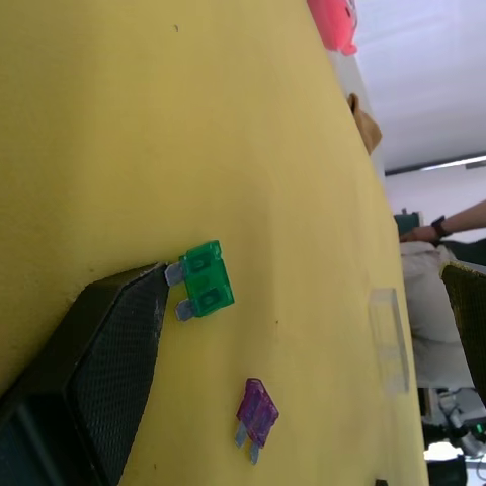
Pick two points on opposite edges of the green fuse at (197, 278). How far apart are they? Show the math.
True span ≈ 1.9 cm
Opposite edges: (189, 250), (209, 314)
Span in pixels = √((209 - 189)² + (314 - 250)²) = 67 px
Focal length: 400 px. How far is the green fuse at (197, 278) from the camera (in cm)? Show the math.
Distance from the camera = focal length · true span / span in pixels = 400 · 1.9 / 67 = 11.3 cm
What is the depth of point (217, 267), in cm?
11.4
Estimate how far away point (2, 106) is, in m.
0.079
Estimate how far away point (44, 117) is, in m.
0.087
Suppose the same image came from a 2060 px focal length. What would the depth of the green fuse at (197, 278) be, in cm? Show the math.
Distance from the camera = focal length · true span / span in pixels = 2060 · 1.9 / 67 = 58.4 cm
